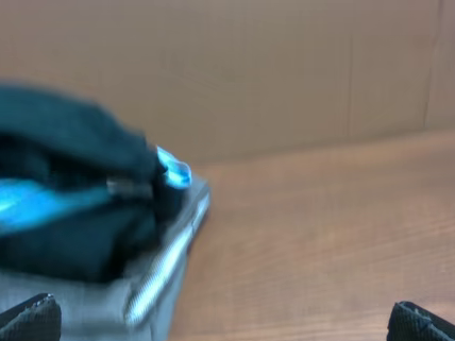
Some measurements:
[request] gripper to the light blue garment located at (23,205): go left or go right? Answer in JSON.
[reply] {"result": "left"}
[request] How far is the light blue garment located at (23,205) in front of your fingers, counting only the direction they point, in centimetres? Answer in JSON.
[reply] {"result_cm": 16.3}
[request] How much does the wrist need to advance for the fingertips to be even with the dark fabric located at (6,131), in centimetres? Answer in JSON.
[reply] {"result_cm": 16.1}
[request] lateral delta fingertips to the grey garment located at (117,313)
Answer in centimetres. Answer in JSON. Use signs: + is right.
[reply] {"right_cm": -8.6}
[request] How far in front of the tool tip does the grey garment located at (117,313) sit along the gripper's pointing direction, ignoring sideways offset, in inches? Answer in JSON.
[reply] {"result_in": 5.1}
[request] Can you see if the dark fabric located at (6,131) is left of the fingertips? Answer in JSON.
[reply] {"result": true}
